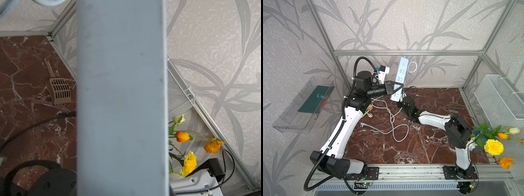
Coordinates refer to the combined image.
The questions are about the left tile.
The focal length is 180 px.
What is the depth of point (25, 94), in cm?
59.4
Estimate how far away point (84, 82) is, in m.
0.059
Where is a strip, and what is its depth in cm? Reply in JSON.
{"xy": [121, 79], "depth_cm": 5.9}
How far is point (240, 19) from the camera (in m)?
0.636
